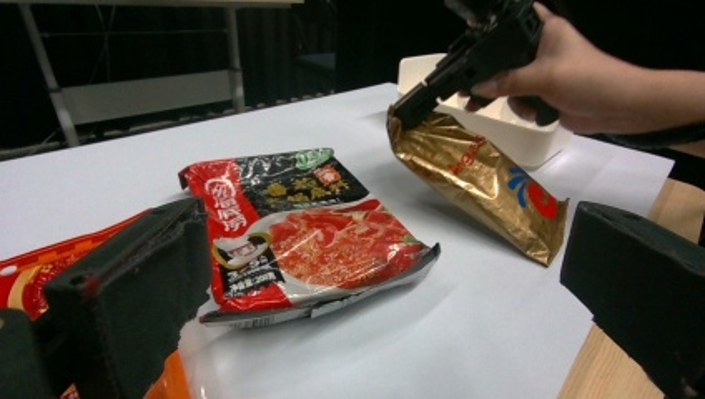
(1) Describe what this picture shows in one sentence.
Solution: A person's hand holds a black gripper that is gripping the end of a gold packet, with a red and black food packet and an orange-red packet nearby and a white container behind.
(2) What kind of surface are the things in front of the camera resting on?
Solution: A white tabletop
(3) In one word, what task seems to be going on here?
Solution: Grasping
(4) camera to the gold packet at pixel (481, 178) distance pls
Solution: Maybe 12.3 inches.
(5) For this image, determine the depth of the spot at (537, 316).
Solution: It's about 9.5 inches away.
